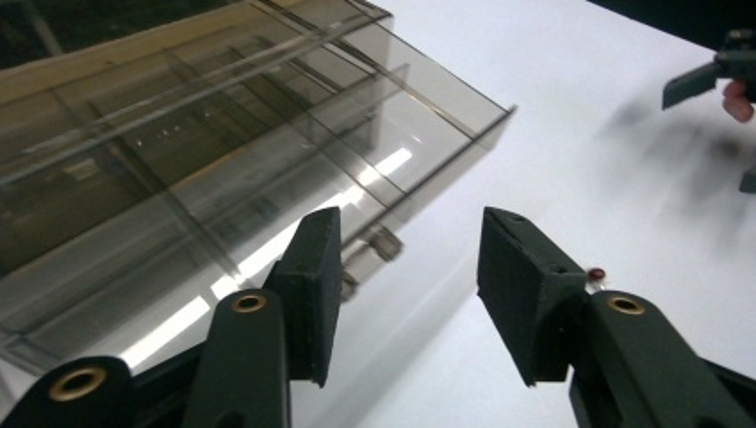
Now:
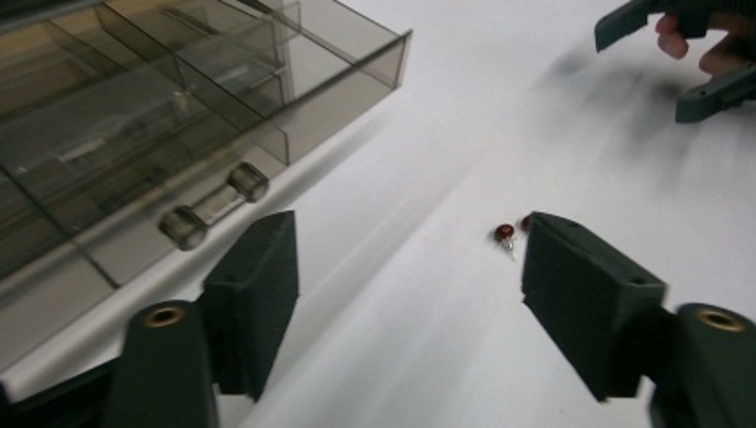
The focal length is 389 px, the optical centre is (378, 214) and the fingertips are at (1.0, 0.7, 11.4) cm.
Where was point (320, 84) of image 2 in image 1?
[447, 159]
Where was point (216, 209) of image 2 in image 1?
[363, 269]
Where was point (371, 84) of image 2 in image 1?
[478, 152]
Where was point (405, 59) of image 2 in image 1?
[503, 128]
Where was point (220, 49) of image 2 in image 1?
[343, 106]
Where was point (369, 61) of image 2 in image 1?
[485, 135]
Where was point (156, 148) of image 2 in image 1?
[267, 185]
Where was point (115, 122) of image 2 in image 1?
[249, 170]
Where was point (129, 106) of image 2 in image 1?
[261, 153]
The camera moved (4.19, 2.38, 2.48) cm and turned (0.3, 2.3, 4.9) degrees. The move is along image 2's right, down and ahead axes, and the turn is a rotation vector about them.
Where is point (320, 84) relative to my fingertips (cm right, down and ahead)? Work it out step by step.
Match in image 1: (447, 159)
Lens distortion: small
With the camera's turn undone = (447, 159) rotated by (-0.3, -2.3, -4.9) degrees = (426, 156)
Shift in x = 426 - 320 = 106 px
Pixels from centre = 426 - 378 = 48 px
Depth = (focal length * move right - pixels from centre * move ahead) / shift = (389 * 4.19 - 48 * 2.48) / 106 = (1629.91 - 119.04) / 106 = 1510.87 / 106 = 14.3 cm
Right of the camera = (x - centre x) * depth / focal length = (320 - 378) * 14.3 / 389 = -2.1 cm
Down from the camera = (y - centre y) * depth / focal length = (84 - 214) * 14.3 / 389 = -4.8 cm
Offset = (right, down, depth) - fingertips = (-2.1, -4.8, 14.3) - (1.0, 0.7, 11.4) = (-3.1, -5.5, 2.9) cm
Between the fingers? no
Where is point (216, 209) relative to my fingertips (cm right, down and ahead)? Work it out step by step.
Match in image 1: (363, 269)
Lens distortion: small
With the camera's turn undone = (363, 269) rotated by (-0.3, -2.3, -4.9) degrees = (352, 273)
Shift in x = 352 - 216 = 136 px
Pixels from centre = 352 - 378 = -26 px
Depth = (focal length * move right - pixels from centre * move ahead) / shift = (389 * 4.19 - (-26) * 2.48) / 136 = (1629.91 - (-64.48)) / 136 = 1694.39 / 136 = 12.5 cm
Right of the camera = (x - centre x) * depth / focal length = (216 - 378) * 12.5 / 389 = -5.2 cm
Down from the camera = (y - centre y) * depth / focal length = (209 - 214) * 12.5 / 389 = -0.2 cm
Offset = (right, down, depth) - fingertips = (-5.2, -0.2, 12.5) - (1.0, 0.7, 11.4) = (-6.2, -0.9, 1.1) cm
Between the fingers? no
